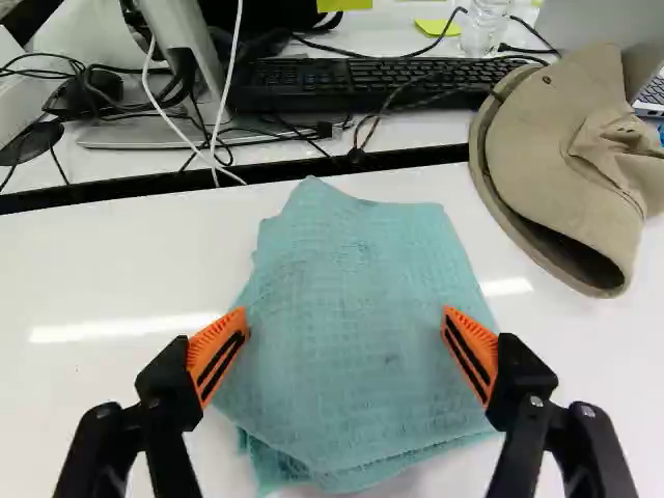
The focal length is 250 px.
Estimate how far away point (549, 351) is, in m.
0.184
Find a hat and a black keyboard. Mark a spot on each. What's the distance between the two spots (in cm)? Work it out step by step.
Hat: at (565, 163), depth ≈ 25.2 cm
Black keyboard: at (268, 85), depth ≈ 30.0 cm
Difference in the image plane ≈ 34.1 cm
Depth difference = 30.0 - 25.2 = 4.8 cm
Straight-line distance = sqrt(difference in the image plane^2 + depth difference^2) = sqrt(34.1^2 + 4.8^2) = 34.4 cm
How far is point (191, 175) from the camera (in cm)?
27.5
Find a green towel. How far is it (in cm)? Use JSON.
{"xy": [344, 389], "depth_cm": 14.1}
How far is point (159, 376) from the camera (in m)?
0.103
